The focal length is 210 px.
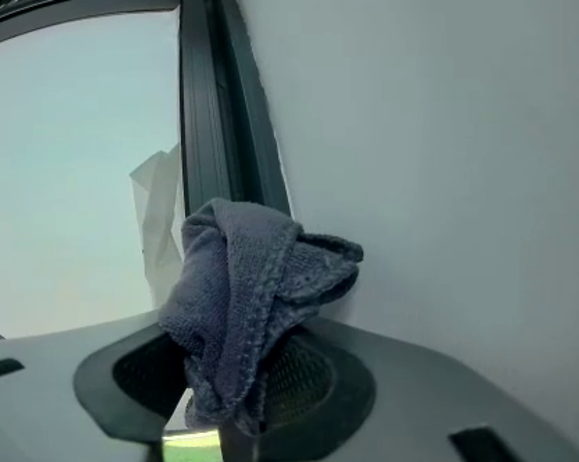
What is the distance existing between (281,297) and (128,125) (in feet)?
1.136

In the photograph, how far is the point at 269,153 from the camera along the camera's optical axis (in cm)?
13.1

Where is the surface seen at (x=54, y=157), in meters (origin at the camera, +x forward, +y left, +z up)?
(0.184, 0.358, 0.108)

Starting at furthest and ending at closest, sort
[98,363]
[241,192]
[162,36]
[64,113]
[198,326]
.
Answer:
[162,36]
[64,113]
[241,192]
[198,326]
[98,363]

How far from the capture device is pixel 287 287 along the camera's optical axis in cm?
7.5

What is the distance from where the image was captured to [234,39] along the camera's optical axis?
140 millimetres

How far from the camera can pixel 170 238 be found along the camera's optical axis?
204 mm

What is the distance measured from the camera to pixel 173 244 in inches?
8.17

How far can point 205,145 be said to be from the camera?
0.466 ft

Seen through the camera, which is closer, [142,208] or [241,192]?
[241,192]

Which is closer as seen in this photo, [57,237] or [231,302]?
[231,302]

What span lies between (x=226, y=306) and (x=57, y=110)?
43.0cm

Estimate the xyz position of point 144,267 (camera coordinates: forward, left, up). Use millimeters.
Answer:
(244, 196, -57)

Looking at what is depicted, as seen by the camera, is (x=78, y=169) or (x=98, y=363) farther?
(x=78, y=169)

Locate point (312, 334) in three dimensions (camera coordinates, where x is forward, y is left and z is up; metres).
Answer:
(0.078, -0.010, -0.039)

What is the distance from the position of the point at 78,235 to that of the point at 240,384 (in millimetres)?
316

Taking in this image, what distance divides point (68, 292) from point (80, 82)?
364 millimetres

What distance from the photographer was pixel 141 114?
246mm

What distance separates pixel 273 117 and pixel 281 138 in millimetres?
19

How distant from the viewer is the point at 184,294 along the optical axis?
0.077 meters

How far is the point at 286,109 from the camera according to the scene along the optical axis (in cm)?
12.3

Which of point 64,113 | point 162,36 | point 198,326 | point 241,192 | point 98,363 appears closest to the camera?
point 98,363

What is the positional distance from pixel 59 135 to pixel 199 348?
39.6 cm
